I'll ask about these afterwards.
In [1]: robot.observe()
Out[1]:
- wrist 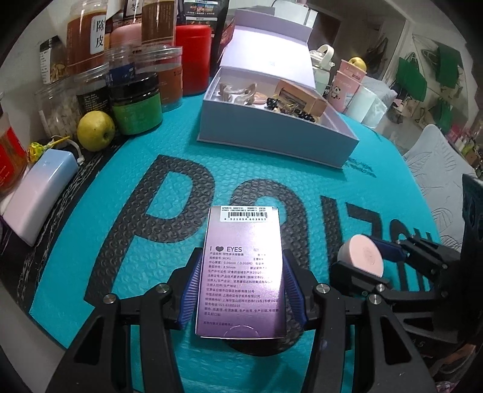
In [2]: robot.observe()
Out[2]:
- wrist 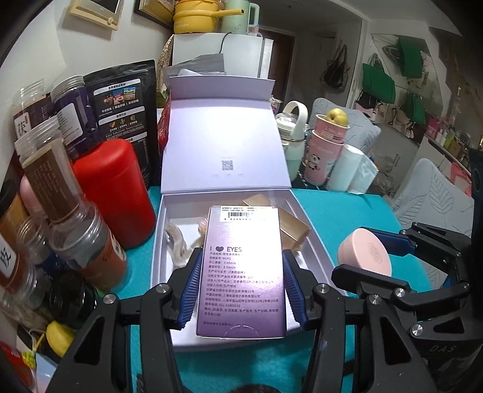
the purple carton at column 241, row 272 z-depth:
10.5 cm
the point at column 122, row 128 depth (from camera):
25.0 cm
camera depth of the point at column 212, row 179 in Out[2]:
29.8 cm
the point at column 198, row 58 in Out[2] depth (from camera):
40.8 cm
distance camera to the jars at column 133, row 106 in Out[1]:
18.0 cm
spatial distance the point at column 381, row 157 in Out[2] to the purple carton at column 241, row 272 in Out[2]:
228.7 cm
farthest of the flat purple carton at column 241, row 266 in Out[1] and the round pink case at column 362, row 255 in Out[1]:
the round pink case
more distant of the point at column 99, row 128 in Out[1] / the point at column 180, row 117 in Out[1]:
the point at column 180, row 117 in Out[1]
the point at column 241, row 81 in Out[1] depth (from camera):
34.1 cm
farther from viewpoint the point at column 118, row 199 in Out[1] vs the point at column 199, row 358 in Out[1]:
the point at column 118, row 199 in Out[1]
